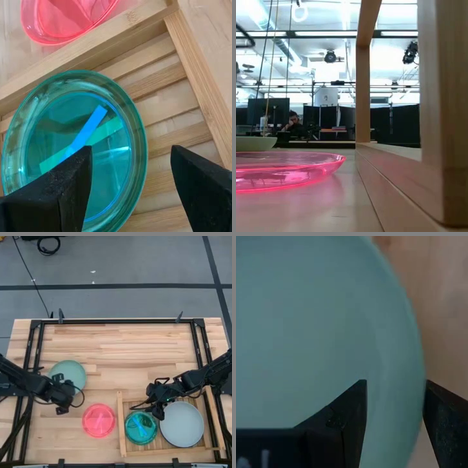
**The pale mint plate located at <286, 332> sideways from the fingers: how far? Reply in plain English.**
2.9 inches left to line up with the pale mint plate located at <286, 332>.

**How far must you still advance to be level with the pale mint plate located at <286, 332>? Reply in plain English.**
1.6 inches.

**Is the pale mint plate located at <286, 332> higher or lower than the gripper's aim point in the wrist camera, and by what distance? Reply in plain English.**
You need 0.8 inches up.

